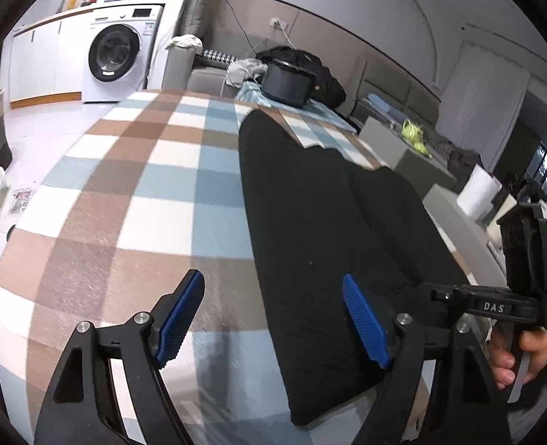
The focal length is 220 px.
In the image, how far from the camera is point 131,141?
306 mm

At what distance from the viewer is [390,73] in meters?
2.784

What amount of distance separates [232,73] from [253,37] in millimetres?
1038

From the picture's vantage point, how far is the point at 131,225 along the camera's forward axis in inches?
7.90

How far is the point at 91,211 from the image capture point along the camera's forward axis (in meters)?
0.189

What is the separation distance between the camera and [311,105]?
165.4 centimetres

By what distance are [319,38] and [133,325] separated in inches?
135.09

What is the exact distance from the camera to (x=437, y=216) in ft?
1.841

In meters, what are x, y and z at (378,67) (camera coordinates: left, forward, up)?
(-1.718, 2.687, 2.502)

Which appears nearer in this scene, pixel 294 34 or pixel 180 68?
pixel 180 68

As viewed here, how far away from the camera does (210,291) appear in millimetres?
187

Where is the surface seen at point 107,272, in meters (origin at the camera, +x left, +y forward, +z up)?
(0.148, 0.156, -0.046)

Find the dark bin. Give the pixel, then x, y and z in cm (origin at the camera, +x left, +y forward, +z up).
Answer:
(287, 84), at (-9.3, 128.3, 91.2)

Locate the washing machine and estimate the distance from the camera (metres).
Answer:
(115, 55), 1.391 metres

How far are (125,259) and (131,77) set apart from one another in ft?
8.300

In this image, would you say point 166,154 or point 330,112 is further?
point 330,112

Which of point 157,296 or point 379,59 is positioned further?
point 379,59

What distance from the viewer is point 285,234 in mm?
247

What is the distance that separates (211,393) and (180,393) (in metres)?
0.023
